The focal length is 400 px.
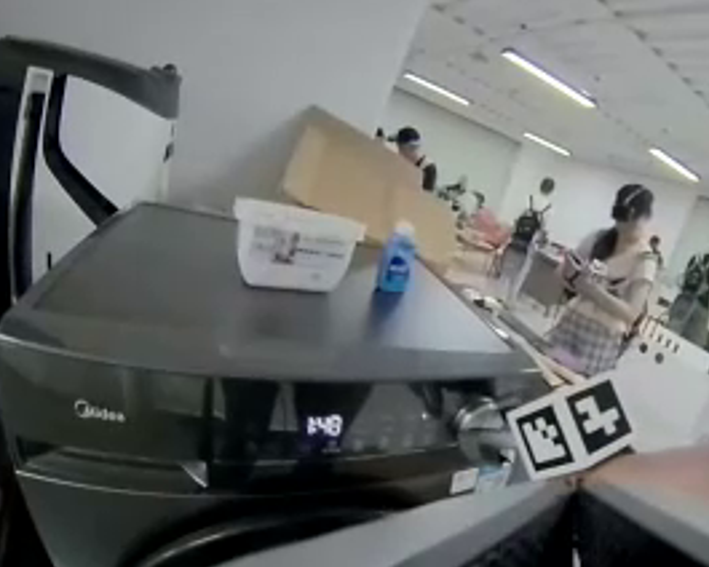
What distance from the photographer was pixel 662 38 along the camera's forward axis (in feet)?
6.868

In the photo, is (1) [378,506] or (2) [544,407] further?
(1) [378,506]

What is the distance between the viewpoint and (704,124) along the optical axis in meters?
2.801

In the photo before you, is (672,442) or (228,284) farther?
(672,442)

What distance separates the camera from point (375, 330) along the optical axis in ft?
1.741

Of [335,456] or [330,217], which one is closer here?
[335,456]

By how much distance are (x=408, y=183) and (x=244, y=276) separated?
889 millimetres

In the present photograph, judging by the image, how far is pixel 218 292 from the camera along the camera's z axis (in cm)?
52.8

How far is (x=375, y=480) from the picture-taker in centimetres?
45.1

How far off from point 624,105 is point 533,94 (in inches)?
49.12

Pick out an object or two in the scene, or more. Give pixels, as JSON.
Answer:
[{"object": "machine", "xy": [180, 386]}]

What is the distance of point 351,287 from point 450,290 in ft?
0.687

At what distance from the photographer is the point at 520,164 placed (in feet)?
16.884

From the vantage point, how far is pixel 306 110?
67.80 inches

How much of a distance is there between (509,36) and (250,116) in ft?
10.927

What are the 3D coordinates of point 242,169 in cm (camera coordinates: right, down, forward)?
(-46.8, -44.6, 174.9)

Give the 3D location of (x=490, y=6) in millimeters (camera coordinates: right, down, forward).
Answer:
(1021, -2627, 3262)

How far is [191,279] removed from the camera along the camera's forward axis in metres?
0.545
